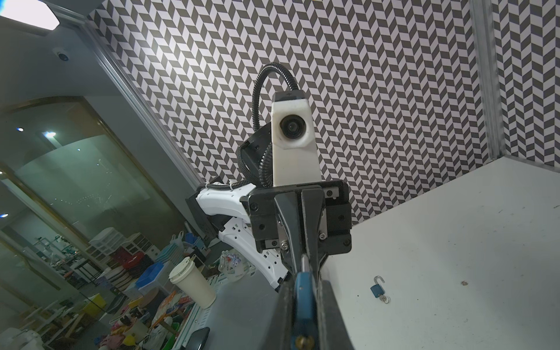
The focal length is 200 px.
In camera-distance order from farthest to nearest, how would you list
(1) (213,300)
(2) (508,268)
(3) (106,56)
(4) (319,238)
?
(1) (213,300)
(3) (106,56)
(2) (508,268)
(4) (319,238)

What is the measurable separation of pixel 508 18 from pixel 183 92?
2.982 feet

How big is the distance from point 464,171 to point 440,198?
189mm

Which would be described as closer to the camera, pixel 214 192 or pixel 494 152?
pixel 214 192

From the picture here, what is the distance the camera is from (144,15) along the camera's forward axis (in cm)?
54.3

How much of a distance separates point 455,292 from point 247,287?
62.9 cm

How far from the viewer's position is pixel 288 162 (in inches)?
6.65

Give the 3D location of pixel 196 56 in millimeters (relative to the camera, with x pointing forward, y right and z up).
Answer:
(579, -311, 362)

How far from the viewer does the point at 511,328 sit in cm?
32.6

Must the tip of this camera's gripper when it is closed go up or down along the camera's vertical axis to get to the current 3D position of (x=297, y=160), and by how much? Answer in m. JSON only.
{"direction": "up", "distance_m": 0.071}

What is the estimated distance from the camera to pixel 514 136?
1.991 ft

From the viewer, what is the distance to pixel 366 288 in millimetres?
507

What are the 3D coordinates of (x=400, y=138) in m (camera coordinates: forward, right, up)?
(0.678, 0.344, 0.154)

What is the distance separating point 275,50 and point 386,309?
27.79 inches

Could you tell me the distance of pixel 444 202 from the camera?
2.016 ft

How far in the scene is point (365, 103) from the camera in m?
0.635

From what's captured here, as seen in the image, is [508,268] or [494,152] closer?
[508,268]

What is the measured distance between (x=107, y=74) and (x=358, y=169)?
837 mm

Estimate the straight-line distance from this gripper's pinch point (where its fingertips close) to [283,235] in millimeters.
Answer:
74

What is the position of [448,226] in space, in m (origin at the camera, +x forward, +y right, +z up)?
(0.540, 0.406, -0.104)

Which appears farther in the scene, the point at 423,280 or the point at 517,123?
the point at 517,123

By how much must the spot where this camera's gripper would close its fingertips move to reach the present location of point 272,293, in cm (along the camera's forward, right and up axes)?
(55.2, -9.2, -28.5)

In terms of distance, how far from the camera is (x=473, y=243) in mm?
471

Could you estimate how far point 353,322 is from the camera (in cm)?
45.5

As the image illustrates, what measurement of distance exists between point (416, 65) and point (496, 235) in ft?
1.596

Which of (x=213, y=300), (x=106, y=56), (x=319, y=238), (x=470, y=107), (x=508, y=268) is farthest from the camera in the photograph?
(x=213, y=300)

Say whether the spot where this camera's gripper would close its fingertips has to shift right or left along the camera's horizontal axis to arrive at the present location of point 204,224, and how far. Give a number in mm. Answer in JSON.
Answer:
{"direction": "left", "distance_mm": 235}
